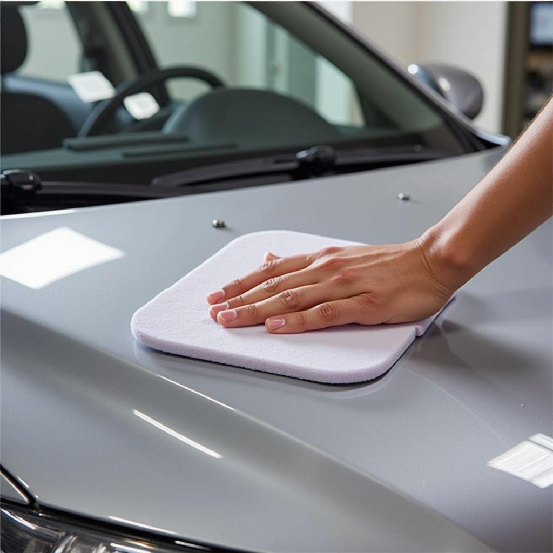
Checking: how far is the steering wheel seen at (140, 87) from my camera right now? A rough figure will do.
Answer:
Roughly 275 centimeters from the viewpoint.
